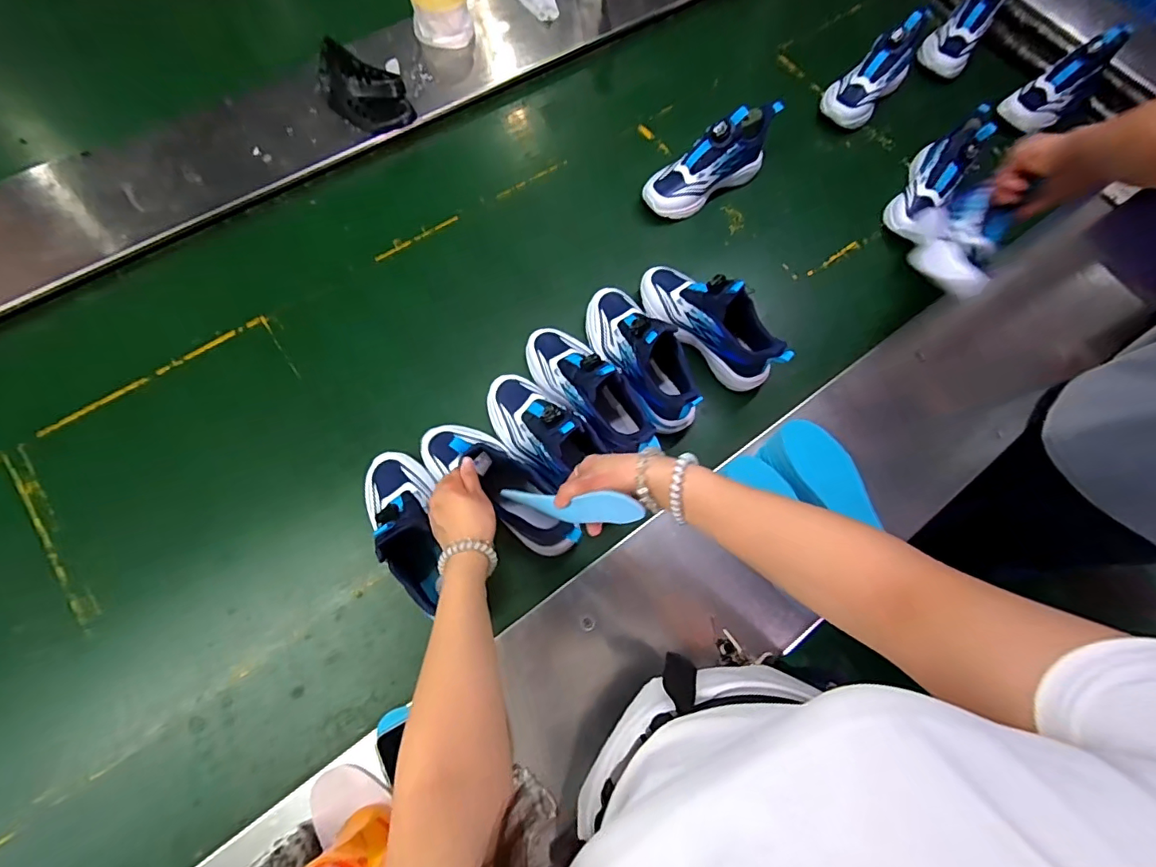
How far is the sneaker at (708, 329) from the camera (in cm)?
73.0
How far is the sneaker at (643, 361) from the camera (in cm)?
71.1
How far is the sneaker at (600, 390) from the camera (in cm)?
71.8
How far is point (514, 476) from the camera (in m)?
0.597
